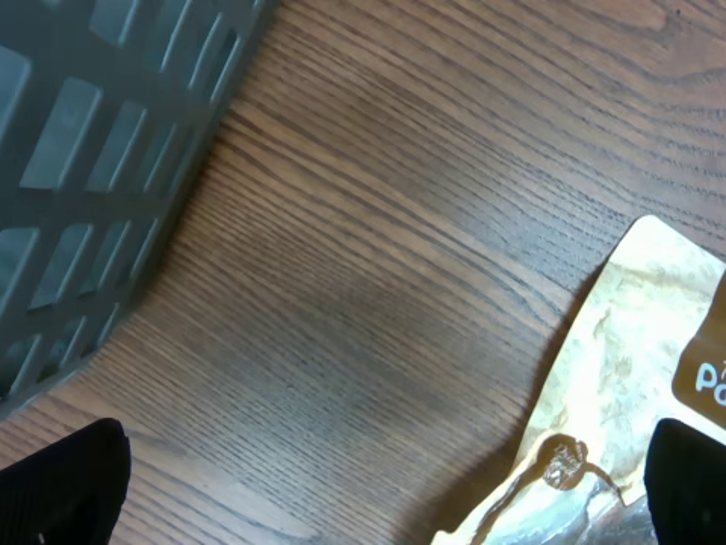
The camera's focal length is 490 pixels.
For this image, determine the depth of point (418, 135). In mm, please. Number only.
219

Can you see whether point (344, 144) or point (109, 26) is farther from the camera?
point (344, 144)

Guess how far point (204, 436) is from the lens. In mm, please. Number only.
243

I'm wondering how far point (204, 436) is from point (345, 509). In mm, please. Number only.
78

